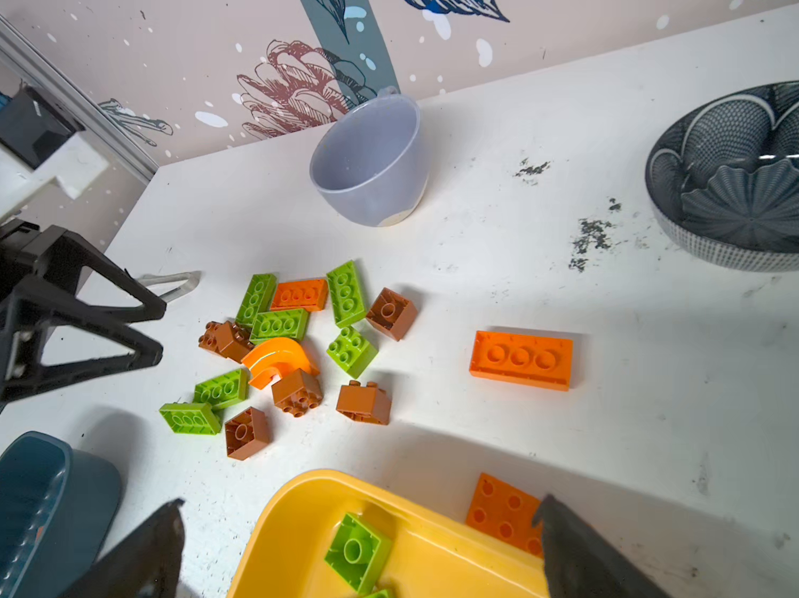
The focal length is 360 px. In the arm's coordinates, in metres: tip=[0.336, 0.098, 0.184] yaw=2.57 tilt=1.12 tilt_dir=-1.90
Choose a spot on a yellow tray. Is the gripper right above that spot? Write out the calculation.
Yellow tray: at (469, 584)
Going straight down, the gripper lands at: (458, 544)
Offset right in the image ≈ -0.011 m, after correcting for the viewing angle (in raw pixels, the point is right of the landing spot)
Offset up in the image ≈ -0.016 m
Image right, in the arm's axes = (cos(yaw), sin(yaw)) = (cos(2.57), sin(2.57)) = (-0.841, 0.541)
Image up, in the arm's axes = (-sin(yaw), cos(yaw)) = (-0.541, -0.841)
Move = offset right × image right + offset up × image up = -0.011 × (-0.841, 0.541) + (-0.016) × (-0.541, -0.841) = (0.018, 0.008) m
Goal = tip + move = (0.336, 0.098) + (0.018, 0.008) = (0.354, 0.106) m
Distance to move = √(0.018² + 0.008²) = 0.01970 m
Lined up (within 0.02 m)? 0.01970 < 0.02, so yes
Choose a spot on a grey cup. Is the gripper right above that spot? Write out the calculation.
Grey cup: at (370, 161)
Going straight down, the gripper lands at: (458, 544)
Offset right in the image ≈ -0.051 m
Offset up in the image ≈ 0.343 m
Image right, in the arm's axes = (cos(yaw), sin(yaw)) = (cos(2.57), sin(2.57)) = (-0.841, 0.541)
Image up, in the arm's axes = (-sin(yaw), cos(yaw)) = (-0.541, -0.841)
Move = offset right × image right + offset up × image up = -0.051 × (-0.841, 0.541) + 0.343 × (-0.541, -0.841) = (-0.143, -0.316) m
Goal = tip + move = (0.336, 0.098) + (-0.143, -0.316) = (0.193, -0.218) m
Distance to move = √((-0.143)² + (-0.316)²) = 0.347 m
Lined up (within 0.02 m)? 0.347 ≥ 0.02, so no
